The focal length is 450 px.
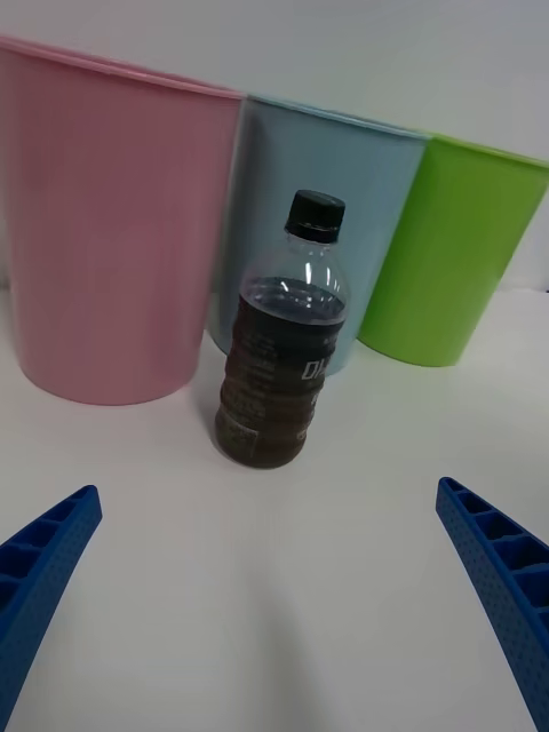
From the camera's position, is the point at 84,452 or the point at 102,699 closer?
the point at 102,699

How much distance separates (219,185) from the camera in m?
0.307

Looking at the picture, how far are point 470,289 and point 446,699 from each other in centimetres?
36.8

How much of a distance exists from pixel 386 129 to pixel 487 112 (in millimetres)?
345

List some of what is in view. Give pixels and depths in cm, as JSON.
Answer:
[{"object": "light blue bin", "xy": [372, 177], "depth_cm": 33.5}, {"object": "green bin", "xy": [459, 270], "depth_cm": 44.7}, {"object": "pink bin", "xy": [108, 230], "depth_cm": 27.3}]

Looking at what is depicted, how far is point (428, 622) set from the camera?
0.781ft

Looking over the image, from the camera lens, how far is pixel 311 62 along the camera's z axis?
0.446 meters

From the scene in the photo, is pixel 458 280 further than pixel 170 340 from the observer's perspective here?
Yes

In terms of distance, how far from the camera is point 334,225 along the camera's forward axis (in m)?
0.247

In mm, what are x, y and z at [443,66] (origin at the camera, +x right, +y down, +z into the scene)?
(191, -339, 500)

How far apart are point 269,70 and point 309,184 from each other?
0.186 metres

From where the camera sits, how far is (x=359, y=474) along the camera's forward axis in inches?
13.06

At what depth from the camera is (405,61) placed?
18.89 inches

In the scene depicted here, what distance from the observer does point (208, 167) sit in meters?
0.286

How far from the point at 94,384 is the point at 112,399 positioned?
1.8 cm

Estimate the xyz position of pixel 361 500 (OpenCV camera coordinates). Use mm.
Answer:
(61, 91, 308)

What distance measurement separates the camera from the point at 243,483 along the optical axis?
30.2 cm

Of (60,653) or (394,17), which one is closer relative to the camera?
(60,653)
